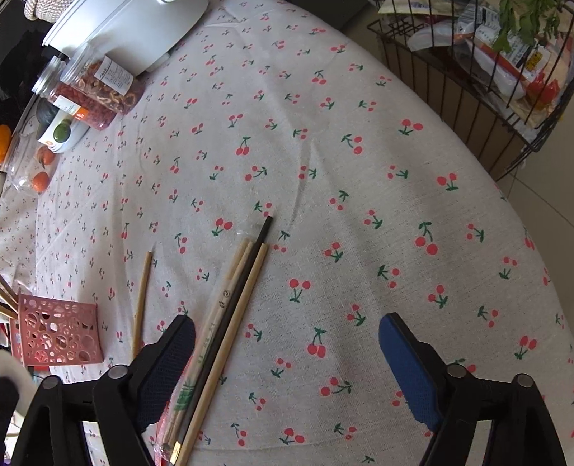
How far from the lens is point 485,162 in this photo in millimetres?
319

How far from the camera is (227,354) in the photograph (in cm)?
16.5

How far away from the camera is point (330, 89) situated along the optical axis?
18.2 cm

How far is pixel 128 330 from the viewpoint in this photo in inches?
8.13

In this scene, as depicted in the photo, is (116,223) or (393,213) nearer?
(393,213)

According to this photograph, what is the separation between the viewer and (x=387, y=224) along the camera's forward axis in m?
0.146

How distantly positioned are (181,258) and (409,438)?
205 mm

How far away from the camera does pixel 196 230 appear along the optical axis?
198 mm

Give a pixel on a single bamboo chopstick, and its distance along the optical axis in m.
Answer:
(141, 298), 0.203 m

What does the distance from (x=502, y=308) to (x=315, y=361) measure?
11.4 cm

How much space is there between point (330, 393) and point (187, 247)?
148 millimetres

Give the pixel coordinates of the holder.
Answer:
(59, 334)

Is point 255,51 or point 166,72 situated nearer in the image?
point 255,51

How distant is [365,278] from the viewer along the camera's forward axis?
144mm

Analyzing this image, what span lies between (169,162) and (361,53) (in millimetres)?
204

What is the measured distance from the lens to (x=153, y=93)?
0.276 m

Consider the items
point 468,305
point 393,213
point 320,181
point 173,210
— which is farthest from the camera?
point 173,210

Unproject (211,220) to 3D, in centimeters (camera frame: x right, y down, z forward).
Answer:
(-5.8, -1.6, 19.5)

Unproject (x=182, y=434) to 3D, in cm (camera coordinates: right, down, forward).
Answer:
(-8.6, 15.7, 16.0)
